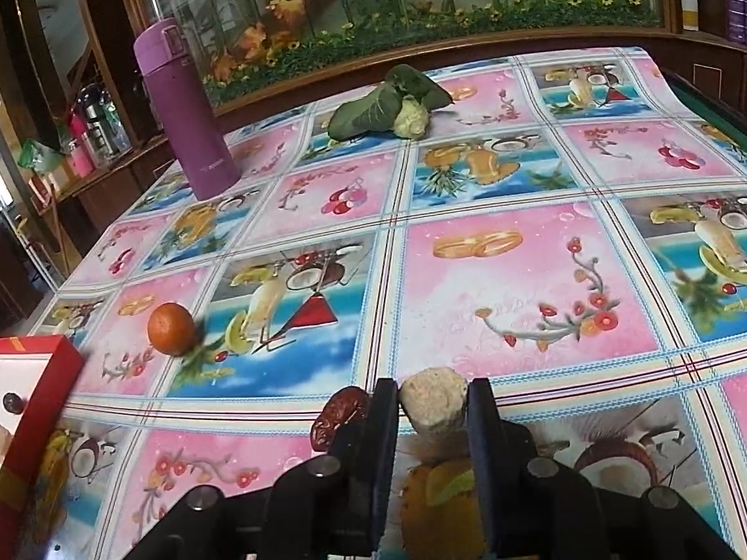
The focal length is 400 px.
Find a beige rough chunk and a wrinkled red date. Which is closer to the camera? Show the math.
Beige rough chunk: pixel (432, 397), depth ≈ 12.2 cm
Wrinkled red date: pixel (349, 403), depth ≈ 15.8 cm
Depths: 12.2 < 15.8
Answer: beige rough chunk
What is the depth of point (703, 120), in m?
0.338
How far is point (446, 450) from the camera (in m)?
0.150
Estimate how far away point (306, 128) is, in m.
0.491
